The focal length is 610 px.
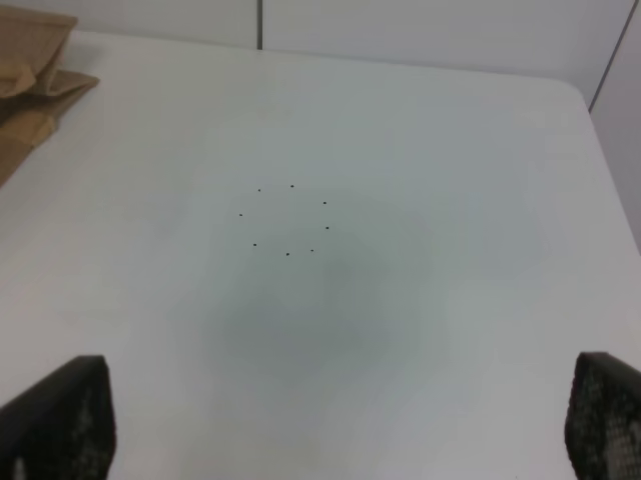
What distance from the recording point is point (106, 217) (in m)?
0.524

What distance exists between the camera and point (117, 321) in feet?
1.489

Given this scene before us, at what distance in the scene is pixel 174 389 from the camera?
16.51 inches

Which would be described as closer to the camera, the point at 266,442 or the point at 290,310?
the point at 266,442

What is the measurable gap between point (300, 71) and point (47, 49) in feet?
0.875

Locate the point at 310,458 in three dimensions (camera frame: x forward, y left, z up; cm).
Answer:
(39.3, 0.8, -13.9)

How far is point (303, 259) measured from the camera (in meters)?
0.505

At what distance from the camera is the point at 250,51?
0.726 meters

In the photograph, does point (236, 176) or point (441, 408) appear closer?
point (441, 408)

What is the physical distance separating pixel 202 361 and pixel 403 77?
0.425m

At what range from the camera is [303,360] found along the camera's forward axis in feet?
1.446

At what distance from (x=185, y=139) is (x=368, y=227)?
8.12 inches

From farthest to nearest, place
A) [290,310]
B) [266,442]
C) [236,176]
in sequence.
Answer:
[236,176]
[290,310]
[266,442]

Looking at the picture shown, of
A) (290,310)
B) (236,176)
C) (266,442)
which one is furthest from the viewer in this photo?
(236,176)

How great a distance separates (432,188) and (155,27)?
39.7 centimetres

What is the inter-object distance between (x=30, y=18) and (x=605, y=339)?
2.106ft

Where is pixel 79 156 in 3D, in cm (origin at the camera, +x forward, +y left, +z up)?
(57.4, 22.7, 7.9)

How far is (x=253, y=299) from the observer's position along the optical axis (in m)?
0.475

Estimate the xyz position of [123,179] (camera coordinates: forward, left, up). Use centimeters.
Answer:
(55.7, 18.1, 5.6)

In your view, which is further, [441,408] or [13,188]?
[13,188]

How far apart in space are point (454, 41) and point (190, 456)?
1.800ft

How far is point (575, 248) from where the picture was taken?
535 mm

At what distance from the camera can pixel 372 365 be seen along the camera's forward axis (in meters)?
0.442
